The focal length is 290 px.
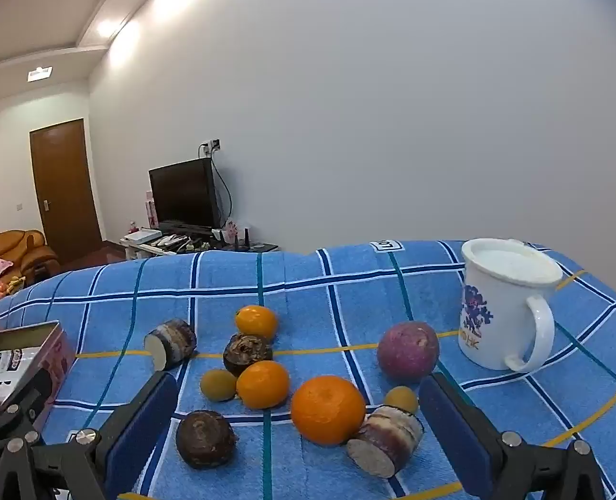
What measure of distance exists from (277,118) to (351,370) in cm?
144.1

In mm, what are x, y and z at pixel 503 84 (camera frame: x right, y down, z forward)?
(725, -651, 789)

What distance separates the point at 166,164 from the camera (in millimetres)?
2128

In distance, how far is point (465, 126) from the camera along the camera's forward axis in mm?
941

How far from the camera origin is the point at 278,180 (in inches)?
60.34

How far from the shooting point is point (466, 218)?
104.6 cm

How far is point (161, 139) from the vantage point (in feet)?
6.834

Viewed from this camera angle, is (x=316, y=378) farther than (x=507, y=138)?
No

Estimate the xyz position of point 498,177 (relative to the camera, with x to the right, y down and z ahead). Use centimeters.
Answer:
(71.7, -29.9, 92.5)

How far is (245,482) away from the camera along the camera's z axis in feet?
0.440

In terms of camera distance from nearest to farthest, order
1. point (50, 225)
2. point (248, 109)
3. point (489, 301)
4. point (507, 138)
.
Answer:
point (489, 301)
point (507, 138)
point (248, 109)
point (50, 225)

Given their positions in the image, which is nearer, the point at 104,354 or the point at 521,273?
the point at 521,273

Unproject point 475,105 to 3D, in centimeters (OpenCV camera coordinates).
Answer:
(63.2, -57.1, 89.0)

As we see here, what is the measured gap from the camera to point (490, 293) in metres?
0.200

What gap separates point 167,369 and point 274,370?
117mm

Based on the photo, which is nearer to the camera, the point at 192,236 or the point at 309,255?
the point at 309,255

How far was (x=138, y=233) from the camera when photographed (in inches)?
83.94

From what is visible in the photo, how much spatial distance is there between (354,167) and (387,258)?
3.357ft

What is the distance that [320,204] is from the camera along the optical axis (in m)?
1.429

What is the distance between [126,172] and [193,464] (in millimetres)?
3265

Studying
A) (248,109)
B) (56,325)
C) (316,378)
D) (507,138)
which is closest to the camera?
(316,378)

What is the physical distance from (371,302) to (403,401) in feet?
0.442

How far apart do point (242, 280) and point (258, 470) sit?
210 mm
